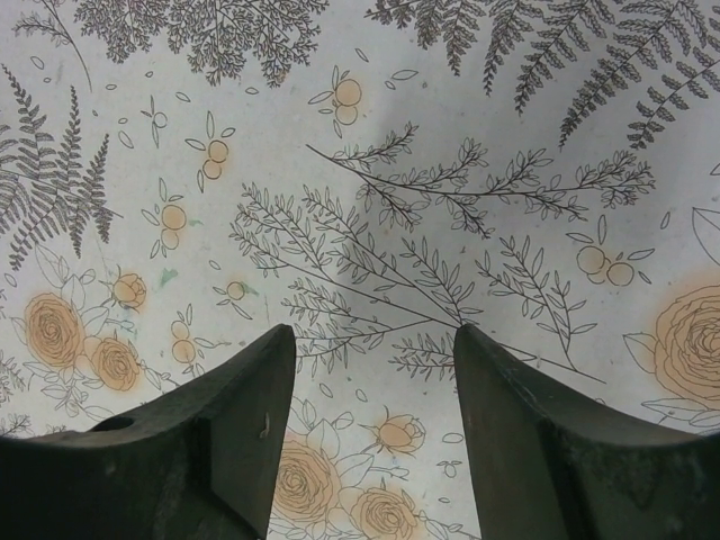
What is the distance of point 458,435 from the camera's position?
0.186 metres

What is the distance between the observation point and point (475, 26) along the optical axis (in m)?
0.163

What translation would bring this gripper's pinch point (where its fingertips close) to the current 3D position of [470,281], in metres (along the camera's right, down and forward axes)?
(0.036, -0.016, 0.027)

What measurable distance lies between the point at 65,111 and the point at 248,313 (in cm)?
12.7

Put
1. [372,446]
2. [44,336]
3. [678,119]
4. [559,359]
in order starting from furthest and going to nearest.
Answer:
[44,336]
[372,446]
[559,359]
[678,119]

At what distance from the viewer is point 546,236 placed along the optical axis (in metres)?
0.165

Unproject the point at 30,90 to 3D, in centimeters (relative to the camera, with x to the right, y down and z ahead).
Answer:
(-15.4, -8.4, 23.2)

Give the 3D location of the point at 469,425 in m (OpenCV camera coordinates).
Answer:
(0.028, 0.040, 0.123)

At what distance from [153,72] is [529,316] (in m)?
0.182

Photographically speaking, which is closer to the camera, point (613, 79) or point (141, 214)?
point (613, 79)

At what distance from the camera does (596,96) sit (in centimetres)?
15.4

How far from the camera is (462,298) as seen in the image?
17.8 centimetres

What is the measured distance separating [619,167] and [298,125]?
4.55 inches

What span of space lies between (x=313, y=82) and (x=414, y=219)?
0.213 feet

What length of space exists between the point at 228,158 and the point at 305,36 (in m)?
0.056

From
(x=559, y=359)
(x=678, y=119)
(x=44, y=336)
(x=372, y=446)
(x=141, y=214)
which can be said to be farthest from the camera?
(x=44, y=336)

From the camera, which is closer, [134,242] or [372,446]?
[372,446]

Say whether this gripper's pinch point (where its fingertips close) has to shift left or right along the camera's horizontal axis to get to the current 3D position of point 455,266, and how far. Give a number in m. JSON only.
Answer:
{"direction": "right", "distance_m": 0.031}

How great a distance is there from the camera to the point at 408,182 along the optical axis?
178 millimetres

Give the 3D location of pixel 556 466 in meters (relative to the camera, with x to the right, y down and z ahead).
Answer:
(0.026, 0.026, 0.062)

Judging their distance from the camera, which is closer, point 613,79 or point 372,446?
point 613,79

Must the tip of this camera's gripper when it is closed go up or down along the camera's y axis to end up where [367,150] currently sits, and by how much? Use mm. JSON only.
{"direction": "up", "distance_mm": 65}

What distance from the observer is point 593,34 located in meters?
0.152

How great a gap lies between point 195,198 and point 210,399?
0.140 m

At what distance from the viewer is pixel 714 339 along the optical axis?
15.2cm

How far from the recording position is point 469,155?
170mm

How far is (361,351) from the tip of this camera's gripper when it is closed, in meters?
0.047
